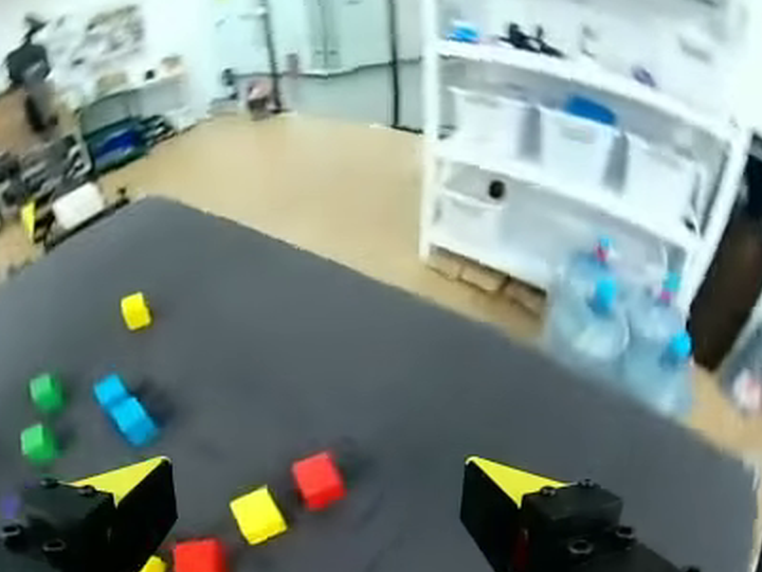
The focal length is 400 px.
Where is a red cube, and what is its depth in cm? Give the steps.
Location: (317, 480)
Opposite edges: (298, 489), (341, 473)
Size in pixels = √((341 - 298)² + (489 - 473)²) = 46 px
Real size ≈ 3.5 cm
Depth = focal length · real size / size in pixels = 400 · 3.5 / 46 = 30.4 cm
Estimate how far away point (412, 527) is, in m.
0.282
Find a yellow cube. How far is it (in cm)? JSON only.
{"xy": [258, 518], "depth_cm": 26.7}
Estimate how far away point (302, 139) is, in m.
3.366
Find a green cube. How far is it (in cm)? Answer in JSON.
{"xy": [40, 449], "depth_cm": 31.2}
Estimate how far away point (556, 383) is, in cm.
37.1
